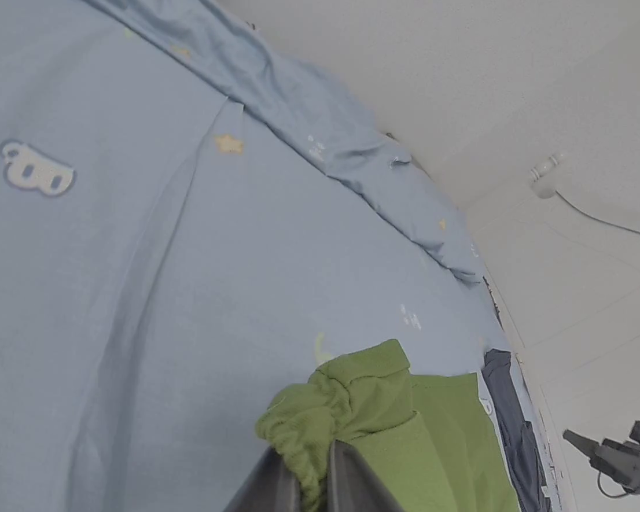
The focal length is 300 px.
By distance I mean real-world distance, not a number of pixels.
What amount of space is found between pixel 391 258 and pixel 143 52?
428mm

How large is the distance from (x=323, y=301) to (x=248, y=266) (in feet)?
0.25

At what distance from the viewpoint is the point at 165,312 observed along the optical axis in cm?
14.9

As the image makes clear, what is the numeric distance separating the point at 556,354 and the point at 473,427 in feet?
2.34

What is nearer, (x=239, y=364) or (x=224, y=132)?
(x=239, y=364)

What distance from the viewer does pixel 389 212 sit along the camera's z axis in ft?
1.79

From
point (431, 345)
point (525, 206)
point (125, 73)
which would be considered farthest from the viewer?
point (525, 206)

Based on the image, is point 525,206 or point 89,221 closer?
point 89,221

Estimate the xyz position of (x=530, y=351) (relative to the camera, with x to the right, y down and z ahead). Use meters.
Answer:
(0.702, 0.300, 0.842)

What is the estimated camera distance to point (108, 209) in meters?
0.15

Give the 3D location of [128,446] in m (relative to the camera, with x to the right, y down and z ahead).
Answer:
(-0.080, 0.078, 0.097)

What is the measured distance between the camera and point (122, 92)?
0.22 meters

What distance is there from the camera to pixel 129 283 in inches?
5.57

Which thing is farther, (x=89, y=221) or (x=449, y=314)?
(x=449, y=314)

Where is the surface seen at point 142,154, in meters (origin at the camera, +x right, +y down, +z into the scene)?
(-0.131, -0.078, 0.199)

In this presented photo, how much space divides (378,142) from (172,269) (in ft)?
1.73

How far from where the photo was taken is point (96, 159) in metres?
0.17

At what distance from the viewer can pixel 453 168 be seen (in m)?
1.58

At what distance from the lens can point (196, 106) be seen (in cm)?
29.3

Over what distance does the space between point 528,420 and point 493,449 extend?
1.397ft

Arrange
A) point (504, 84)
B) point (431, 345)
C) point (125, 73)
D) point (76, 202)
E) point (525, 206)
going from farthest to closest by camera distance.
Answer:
1. point (504, 84)
2. point (525, 206)
3. point (431, 345)
4. point (125, 73)
5. point (76, 202)

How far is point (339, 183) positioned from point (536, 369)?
0.88 m

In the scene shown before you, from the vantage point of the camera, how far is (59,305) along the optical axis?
0.11 m
